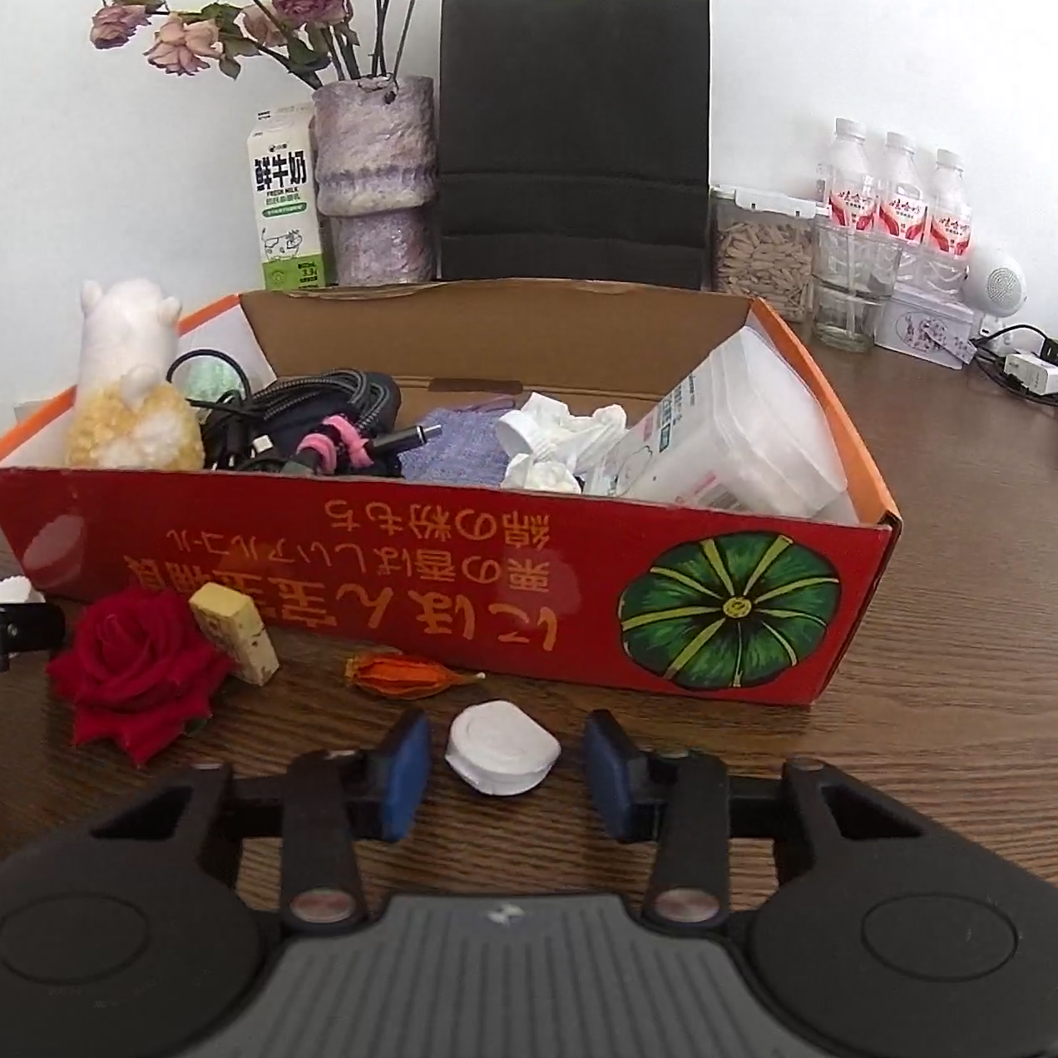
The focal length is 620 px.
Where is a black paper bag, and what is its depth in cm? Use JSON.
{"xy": [574, 135], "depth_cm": 45.7}
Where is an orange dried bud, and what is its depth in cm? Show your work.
Position in the image: (407, 674)
Endpoints: (345, 667), (456, 687)
Apparent size = sqrt((456 - 345)^2 + (687 - 667)^2) = 113 px
True size: about 3.5 cm
Depth = focal length * true size / apparent size = 620 * 3.5 / 113 = 19.2 cm
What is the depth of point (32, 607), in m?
0.173
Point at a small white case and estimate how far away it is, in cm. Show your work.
Position in the image: (501, 747)
Endpoints: (456, 716), (541, 783)
Apparent size = sqrt((541 - 456)^2 + (783 - 716)^2) = 108 px
True size: about 2.9 cm
Depth = focal length * true size / apparent size = 620 * 2.9 / 108 = 16.6 cm
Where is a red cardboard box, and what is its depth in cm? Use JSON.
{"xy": [424, 576], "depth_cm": 16.7}
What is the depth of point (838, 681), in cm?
18.6
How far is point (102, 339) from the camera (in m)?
0.211
